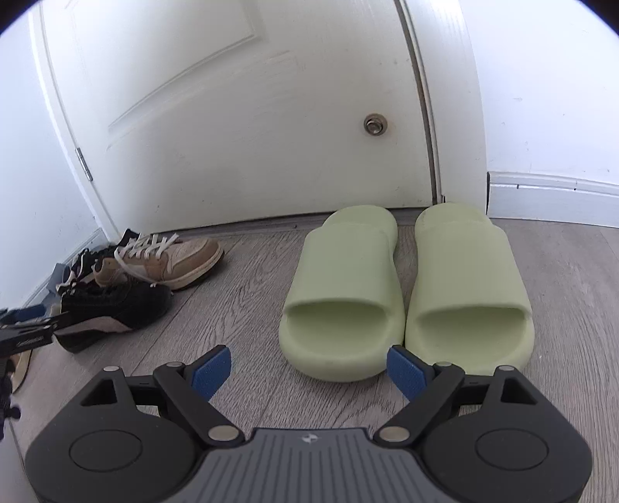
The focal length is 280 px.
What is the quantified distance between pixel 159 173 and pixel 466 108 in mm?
542

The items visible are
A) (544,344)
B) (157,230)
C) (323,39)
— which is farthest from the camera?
(157,230)

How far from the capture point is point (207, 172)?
0.462 metres

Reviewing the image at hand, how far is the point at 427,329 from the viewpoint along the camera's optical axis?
0.203 meters

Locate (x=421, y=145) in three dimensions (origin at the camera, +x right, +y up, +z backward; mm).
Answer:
(142, 174, -320)

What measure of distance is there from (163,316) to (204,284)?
7.7 centimetres

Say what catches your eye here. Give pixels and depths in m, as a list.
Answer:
- door [232, 115]: 0.375 m
- wood floor [240, 310]: 0.336 m

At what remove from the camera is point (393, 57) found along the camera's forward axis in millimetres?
254

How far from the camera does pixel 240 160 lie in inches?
16.79

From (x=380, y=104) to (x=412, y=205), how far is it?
0.488 feet

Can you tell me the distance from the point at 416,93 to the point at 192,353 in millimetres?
400

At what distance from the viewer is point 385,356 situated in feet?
0.670

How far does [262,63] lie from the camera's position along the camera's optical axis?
0.306 meters

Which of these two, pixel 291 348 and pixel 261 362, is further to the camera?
pixel 261 362

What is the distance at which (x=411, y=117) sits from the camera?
0.299 meters

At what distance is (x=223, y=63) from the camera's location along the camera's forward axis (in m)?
0.317

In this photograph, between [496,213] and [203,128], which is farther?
[203,128]

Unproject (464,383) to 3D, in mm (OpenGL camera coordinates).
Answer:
(49, -32, -79)
